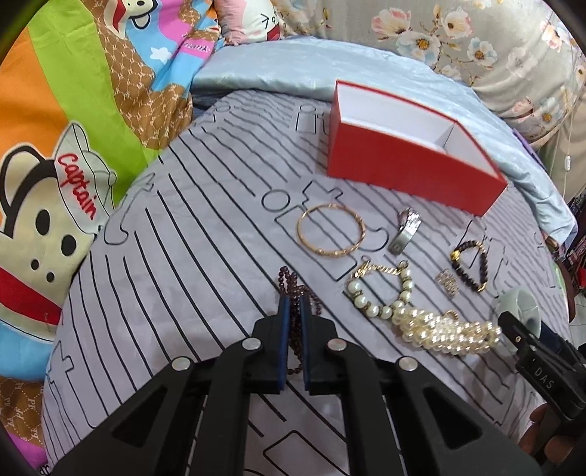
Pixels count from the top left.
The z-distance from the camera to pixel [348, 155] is 21.1 centimeters.
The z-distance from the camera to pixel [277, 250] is 17.8 centimeters.
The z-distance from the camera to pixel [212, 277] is 15.9 centimeters.
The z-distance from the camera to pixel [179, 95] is 32.2 centimeters.
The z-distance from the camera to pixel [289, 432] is 10.4 centimeters.
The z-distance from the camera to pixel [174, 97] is 31.1 centimeters.
